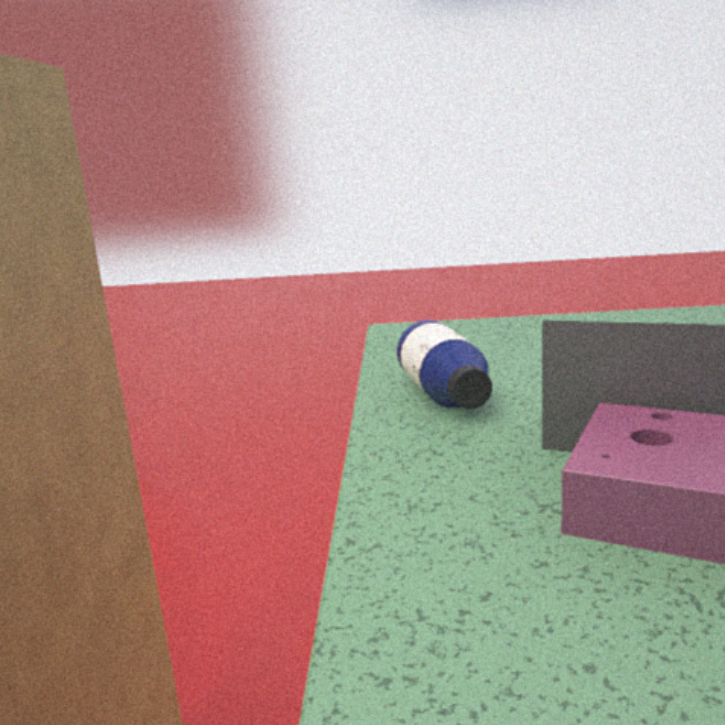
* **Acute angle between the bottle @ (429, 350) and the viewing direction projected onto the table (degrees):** 11
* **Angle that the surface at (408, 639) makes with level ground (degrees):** 0
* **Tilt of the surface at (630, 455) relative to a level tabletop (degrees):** 0
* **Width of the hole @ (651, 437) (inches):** 0.9
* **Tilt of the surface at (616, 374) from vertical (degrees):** 0
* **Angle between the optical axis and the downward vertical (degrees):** 73
